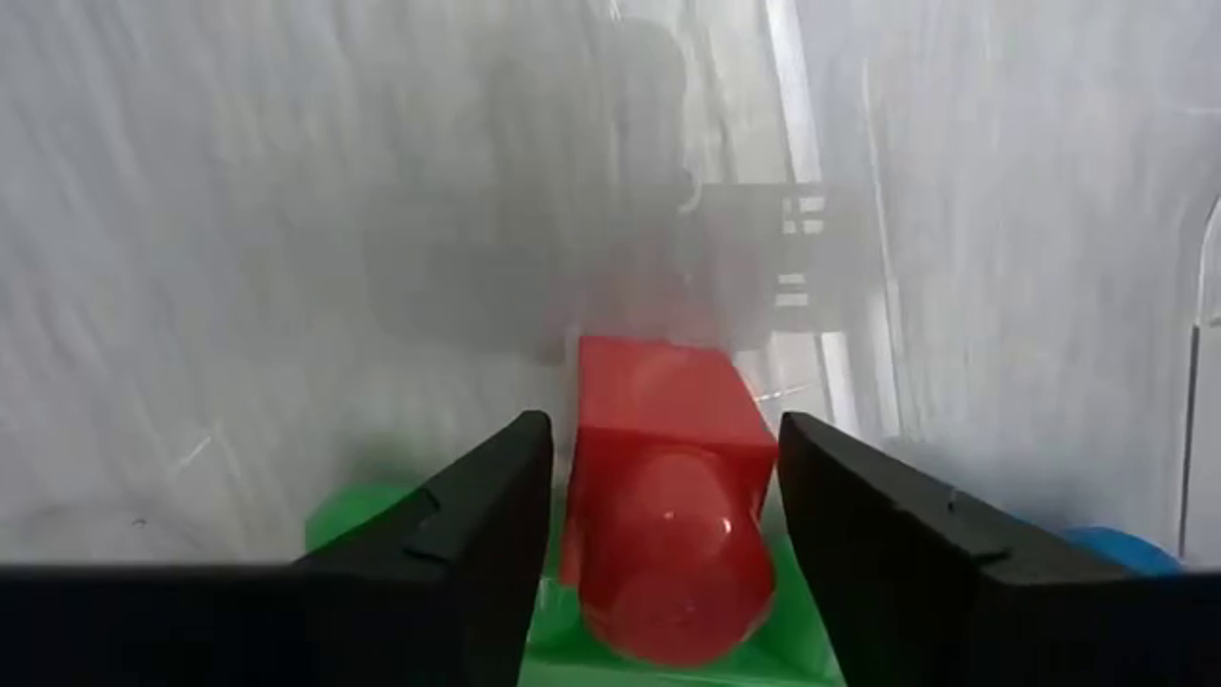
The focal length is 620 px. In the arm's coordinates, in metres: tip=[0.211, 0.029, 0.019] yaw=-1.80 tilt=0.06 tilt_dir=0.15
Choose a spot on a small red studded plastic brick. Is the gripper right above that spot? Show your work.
Small red studded plastic brick: pixel (659, 500)
Where the gripper would land: (665, 452)
Offset right in the picture ≈ -0.003 m
Offset up in the picture ≈ 0.003 m
Picture right, in the arm's axes = (cos(yaw), sin(yaw)) = (cos(-1.80), sin(-1.80)) = (-0.227, -0.974)
Picture up, in the arm's axes = (-sin(yaw), cos(yaw)) = (0.974, -0.227)
Move = offset right × picture right + offset up × picture up = -0.003 × (-0.227, -0.974) + 0.003 × (0.974, -0.227) = (0.004, 0.002) m
Goal = tip + move = (0.211, 0.029) + (0.004, 0.002) = (0.215, 0.031) m
Length of the move = √(0.004² + 0.002²) = 0.004 m
Lined up (within 0.02 m)? 0.004 < 0.02, so yes
